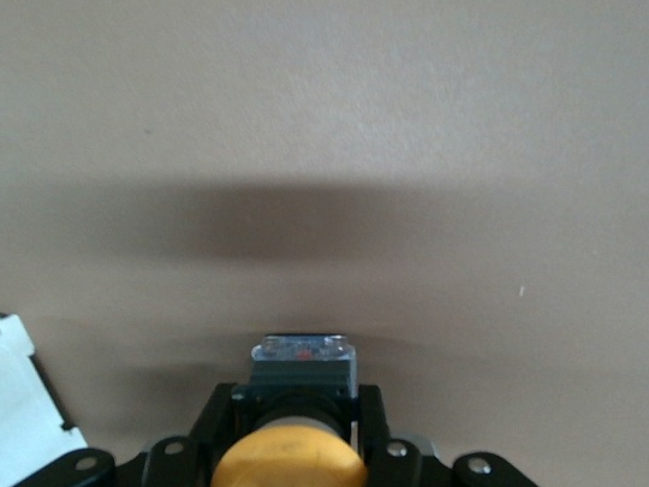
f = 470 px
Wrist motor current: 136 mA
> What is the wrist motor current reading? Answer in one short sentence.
The wrist motor current is 136 mA.
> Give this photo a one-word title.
Gripper
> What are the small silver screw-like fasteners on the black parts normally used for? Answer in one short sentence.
They are normally used to hold parts together.
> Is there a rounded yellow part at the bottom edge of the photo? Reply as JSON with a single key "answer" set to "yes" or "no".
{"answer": "yes"}
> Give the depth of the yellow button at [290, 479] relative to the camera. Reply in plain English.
Maybe 0.108 meters.
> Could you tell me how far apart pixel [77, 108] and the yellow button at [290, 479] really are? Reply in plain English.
Close to 0.147 meters.
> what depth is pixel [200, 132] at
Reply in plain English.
About 0.172 meters.
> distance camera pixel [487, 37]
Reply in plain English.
Pixel [487, 37] sits about 0.165 meters away.
